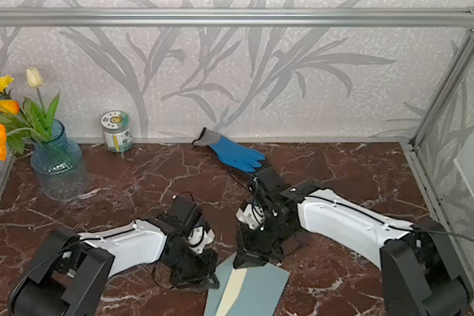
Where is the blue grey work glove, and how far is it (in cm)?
(230, 153), 117.6 cm
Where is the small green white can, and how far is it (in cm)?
(117, 133), 115.8 cm
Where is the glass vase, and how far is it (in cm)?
(58, 163), 101.5 cm
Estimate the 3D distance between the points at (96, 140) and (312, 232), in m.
0.75
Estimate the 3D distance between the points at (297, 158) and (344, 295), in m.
0.41
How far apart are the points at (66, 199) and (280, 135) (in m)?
0.64
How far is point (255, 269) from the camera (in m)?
0.97
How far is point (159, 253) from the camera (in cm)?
70.7
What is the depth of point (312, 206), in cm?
67.0
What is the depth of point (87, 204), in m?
1.09
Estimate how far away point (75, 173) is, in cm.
104.7
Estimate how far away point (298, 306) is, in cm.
92.2
